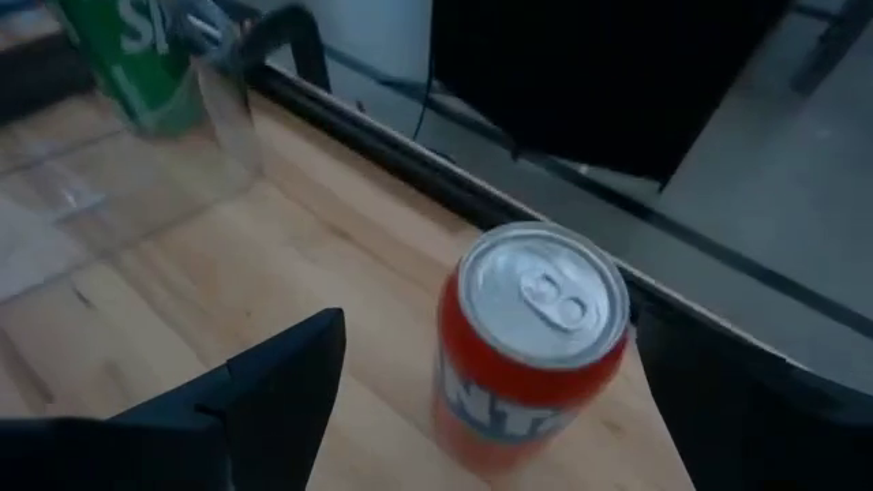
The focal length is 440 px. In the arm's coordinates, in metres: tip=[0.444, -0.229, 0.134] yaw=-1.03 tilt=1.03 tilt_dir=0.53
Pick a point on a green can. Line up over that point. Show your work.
Green can: at (116, 27)
Spot straight below the gripper: (471, 384)
Gap right in the picture ≈ -0.219 m
Gap up in the picture ≈ 0.237 m
Picture right, in the arm's axes = (cos(yaw), sin(yaw)) = (cos(-1.03), sin(-1.03)) = (0.515, -0.857)
Picture up, in the arm's axes = (-sin(yaw), cos(yaw)) = (0.857, 0.515)
Move = gap right × picture right + gap up × picture up = -0.219 × (0.515, -0.857) + 0.237 × (0.857, 0.515) = (0.090, 0.310) m
Goal = tip + move = (0.444, -0.229) + (0.090, 0.310) = (0.534, 0.081) m
Distance to move = √(0.090² + 0.310²) = 0.323 m
Lined up to begin with (within 0.02 m)? 0.323 ≥ 0.02, so no
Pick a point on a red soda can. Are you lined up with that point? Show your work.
Red soda can: at (535, 304)
Spot straight below the gripper: (471, 384)
Gap right in the picture ≈ 0.020 m
Gap up in the picture ≈ 0.020 m
Picture right, in the arm's axes = (cos(yaw), sin(yaw)) = (cos(-1.03), sin(-1.03)) = (0.515, -0.857)
Picture up, in the arm's axes = (-sin(yaw), cos(yaw)) = (0.857, 0.515)
Move = gap right × picture right + gap up × picture up = 0.020 × (0.515, -0.857) + 0.020 × (0.857, 0.515) = (0.027, -0.007) m
Goal = tip + move = (0.444, -0.229) + (0.027, -0.007) = (0.471, -0.236) m
Distance to move = √(0.027² + (-0.007)²) = 0.028 m
Lined up (within 0.02 m)? 0.028 ≥ 0.02, so no
